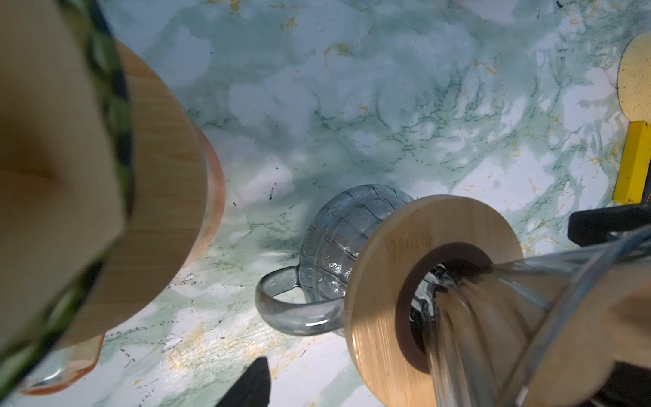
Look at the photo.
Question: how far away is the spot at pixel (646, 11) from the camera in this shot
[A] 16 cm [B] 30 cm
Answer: B

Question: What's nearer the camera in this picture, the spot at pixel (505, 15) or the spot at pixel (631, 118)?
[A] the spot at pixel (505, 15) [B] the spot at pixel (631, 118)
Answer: A

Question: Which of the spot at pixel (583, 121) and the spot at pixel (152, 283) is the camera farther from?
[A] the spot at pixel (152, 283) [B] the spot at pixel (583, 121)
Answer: B

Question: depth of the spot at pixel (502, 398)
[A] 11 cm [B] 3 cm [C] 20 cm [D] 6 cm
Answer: D

